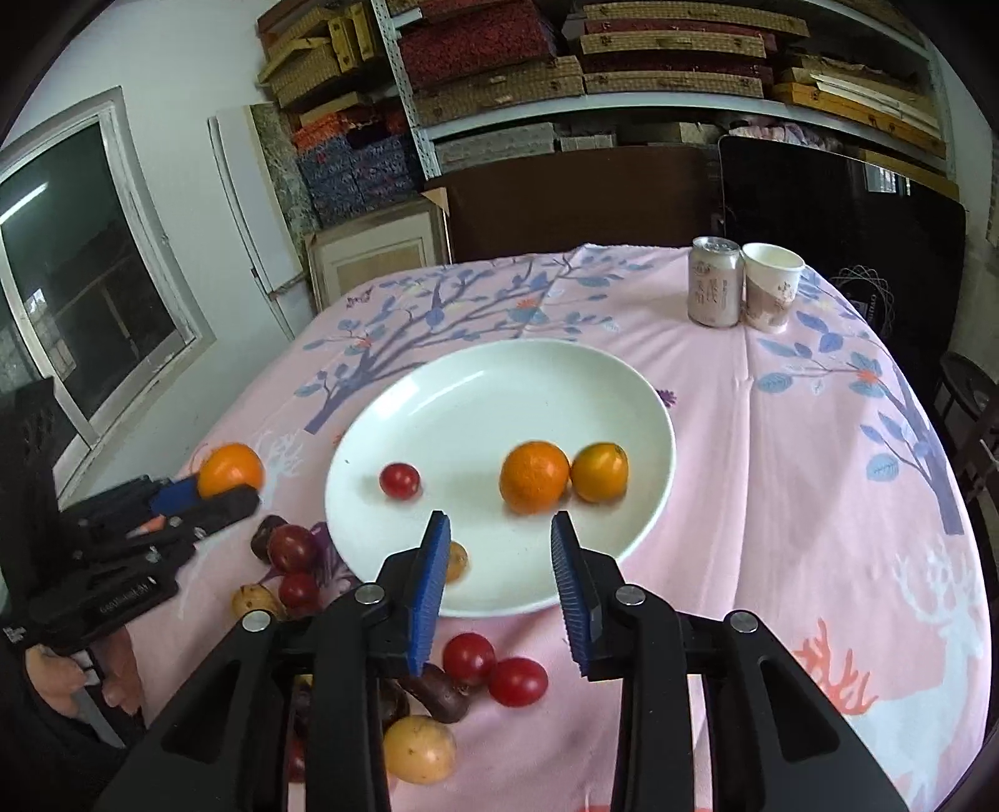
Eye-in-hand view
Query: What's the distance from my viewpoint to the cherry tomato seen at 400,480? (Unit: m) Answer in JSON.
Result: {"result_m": 0.269}
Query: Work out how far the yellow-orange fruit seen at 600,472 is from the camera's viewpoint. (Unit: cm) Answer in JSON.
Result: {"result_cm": 22.8}
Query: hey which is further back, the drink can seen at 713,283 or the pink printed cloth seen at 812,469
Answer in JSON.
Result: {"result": "drink can"}
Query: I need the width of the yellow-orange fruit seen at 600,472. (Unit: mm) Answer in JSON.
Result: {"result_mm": 37}
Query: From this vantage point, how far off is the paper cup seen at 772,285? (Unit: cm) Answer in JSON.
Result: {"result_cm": 30.1}
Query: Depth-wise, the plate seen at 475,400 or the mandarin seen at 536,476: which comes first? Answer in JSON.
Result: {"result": "mandarin"}
